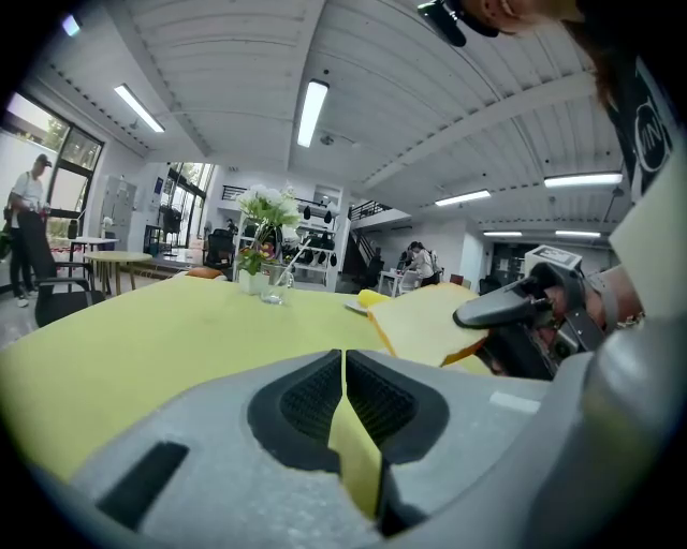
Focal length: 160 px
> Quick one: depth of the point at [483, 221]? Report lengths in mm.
4026 millimeters
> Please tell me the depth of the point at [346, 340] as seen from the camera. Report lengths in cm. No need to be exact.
27 centimeters
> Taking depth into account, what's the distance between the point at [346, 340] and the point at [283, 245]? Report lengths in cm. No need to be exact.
195 centimeters
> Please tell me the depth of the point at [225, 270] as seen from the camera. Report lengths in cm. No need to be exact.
269 centimeters
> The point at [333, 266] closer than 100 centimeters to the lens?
no
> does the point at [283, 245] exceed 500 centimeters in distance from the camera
no
